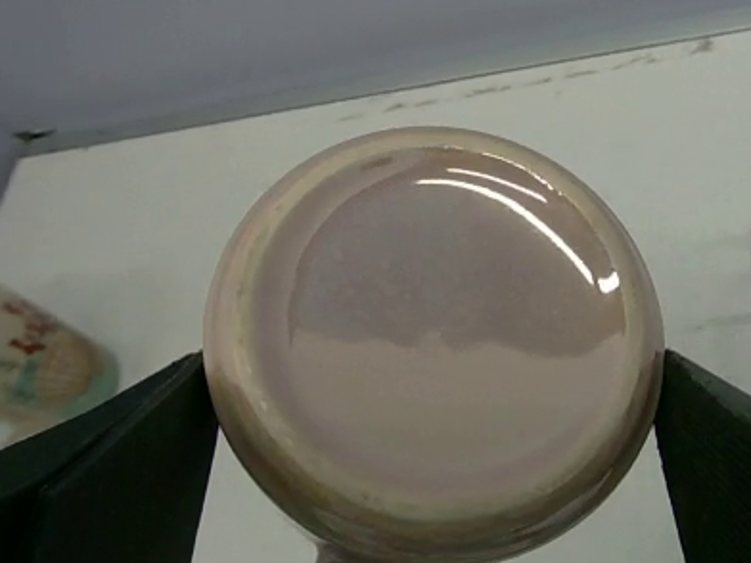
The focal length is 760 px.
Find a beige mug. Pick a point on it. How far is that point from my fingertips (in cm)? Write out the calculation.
Where the fingertips would meet: pixel (433, 355), depth ≈ 14.9 cm
Beige mug: pixel (435, 339), depth ≈ 13.0 cm
Ahead = object depth − fingertip depth = 13.0 − 14.9 = -1.9 cm
Right of the fingertips ≈ 0.1 cm
Down from the fingertips ≈ -0.5 cm
Total distance = √(ahead² + right² + down²) = √((-1.9)² + 0.1² + (-0.5)²) = 2.0 cm
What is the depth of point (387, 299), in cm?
13.1
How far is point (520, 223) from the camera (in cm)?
13.9
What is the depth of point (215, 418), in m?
0.137
